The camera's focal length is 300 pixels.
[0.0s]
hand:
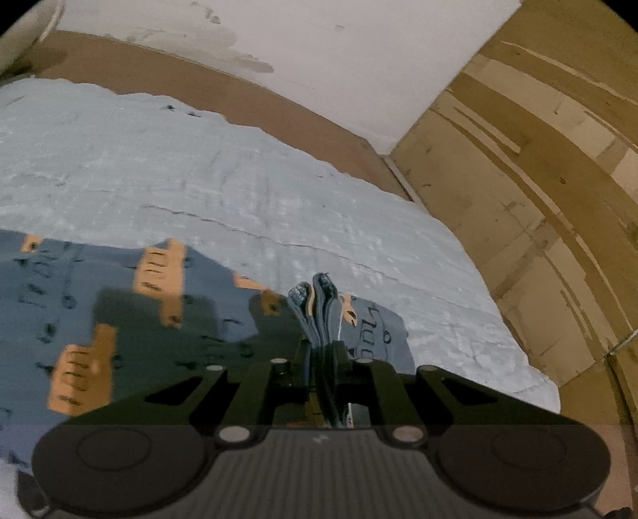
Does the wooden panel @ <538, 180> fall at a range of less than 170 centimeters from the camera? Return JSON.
{"answer": true}
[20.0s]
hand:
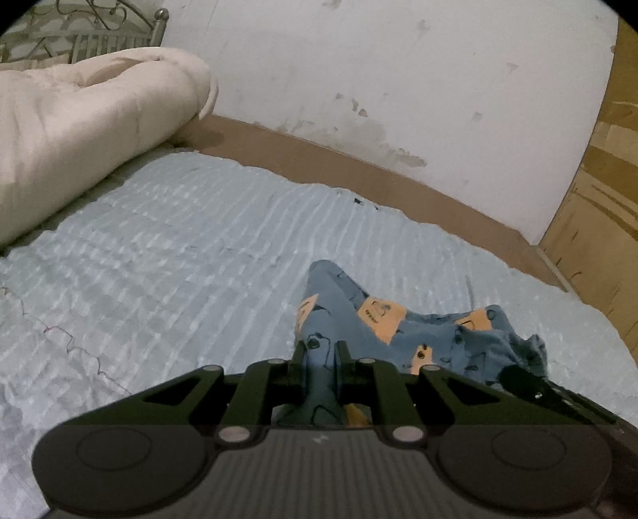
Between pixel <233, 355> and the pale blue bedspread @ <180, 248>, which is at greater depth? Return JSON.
{"answer": "pale blue bedspread @ <180, 248>"}
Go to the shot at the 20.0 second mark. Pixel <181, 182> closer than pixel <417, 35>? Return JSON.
{"answer": true}
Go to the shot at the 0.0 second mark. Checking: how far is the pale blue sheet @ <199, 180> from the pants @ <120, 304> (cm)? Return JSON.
{"answer_cm": 22.1}
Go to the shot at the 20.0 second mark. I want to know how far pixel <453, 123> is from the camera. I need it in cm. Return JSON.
{"answer_cm": 109.3}
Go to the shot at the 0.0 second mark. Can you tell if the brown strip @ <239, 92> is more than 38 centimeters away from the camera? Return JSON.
{"answer": true}
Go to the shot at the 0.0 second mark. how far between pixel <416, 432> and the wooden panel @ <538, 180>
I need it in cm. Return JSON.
{"answer_cm": 105.5}
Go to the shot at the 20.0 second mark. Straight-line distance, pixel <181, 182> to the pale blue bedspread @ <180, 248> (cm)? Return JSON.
{"answer_cm": 18.6}
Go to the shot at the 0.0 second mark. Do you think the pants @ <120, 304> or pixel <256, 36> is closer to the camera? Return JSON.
{"answer": "pants @ <120, 304>"}
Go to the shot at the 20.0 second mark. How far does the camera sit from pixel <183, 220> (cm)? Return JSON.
{"answer_cm": 34.0}
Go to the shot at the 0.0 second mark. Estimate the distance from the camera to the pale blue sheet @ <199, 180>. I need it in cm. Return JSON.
{"answer_cm": 35.0}
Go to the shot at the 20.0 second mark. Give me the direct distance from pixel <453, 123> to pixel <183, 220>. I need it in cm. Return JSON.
{"answer_cm": 122.5}
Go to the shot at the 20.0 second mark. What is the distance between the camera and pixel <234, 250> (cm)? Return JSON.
{"answer_cm": 32.3}
